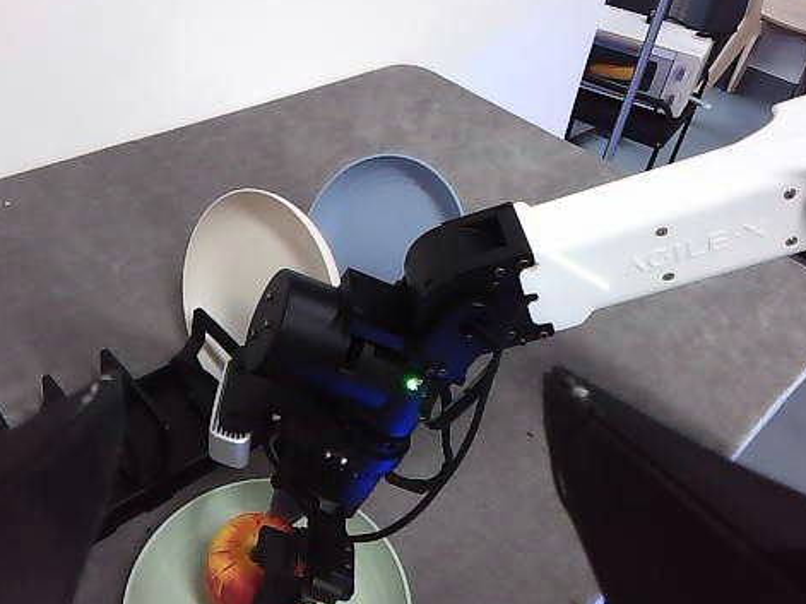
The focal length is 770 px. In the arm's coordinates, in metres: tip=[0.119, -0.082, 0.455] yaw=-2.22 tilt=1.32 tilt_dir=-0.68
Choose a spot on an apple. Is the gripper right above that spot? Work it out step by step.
Apple: at (240, 577)
Where the gripper would land: below the picture
Offset right in the picture: about -0.023 m
Offset up in the picture: about 0.197 m
Picture right, in the arm's axes = (cos(yaw), sin(yaw)) = (cos(-2.22), sin(-2.22)) = (-0.605, -0.797)
Picture up, in the arm's axes = (-sin(yaw), cos(yaw)) = (0.797, -0.605)
Move = offset right * picture right + offset up * picture up = -0.023 * (-0.605, -0.797) + 0.197 * (0.797, -0.605) = (0.171, -0.101) m
Target = tip + move = (0.119, -0.082) + (0.171, -0.101) = (0.290, -0.183) m
Distance to move = sqrt(0.171^2 + (-0.101)^2) = 0.199 m
Lined up (within 0.02 m)? 0.199 >= 0.02, so no
